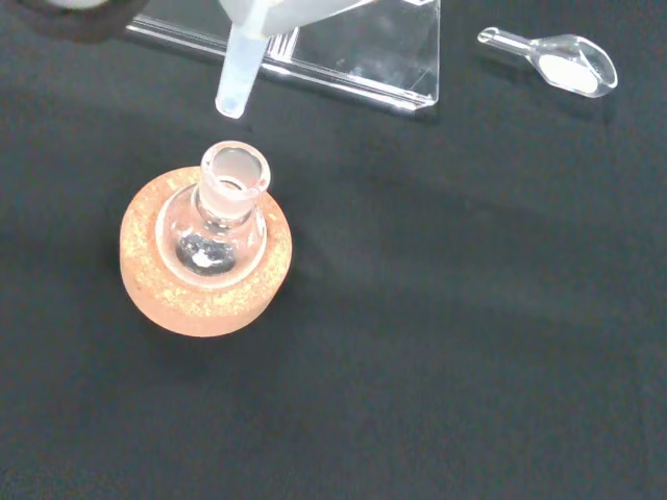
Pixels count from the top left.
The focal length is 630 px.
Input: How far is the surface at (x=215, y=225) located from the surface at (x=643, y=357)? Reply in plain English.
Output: distance from the surface at (x=215, y=225) to the surface at (x=643, y=357) is roughly 27.0 cm
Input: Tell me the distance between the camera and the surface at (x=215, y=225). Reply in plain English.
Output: The camera is separated from the surface at (x=215, y=225) by 27.3 cm.
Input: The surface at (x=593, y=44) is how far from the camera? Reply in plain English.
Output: The surface at (x=593, y=44) lies at roughly 45.4 cm from the camera.
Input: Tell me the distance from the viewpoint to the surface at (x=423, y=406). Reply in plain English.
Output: Looking through the camera, the surface at (x=423, y=406) is about 32.7 cm away.
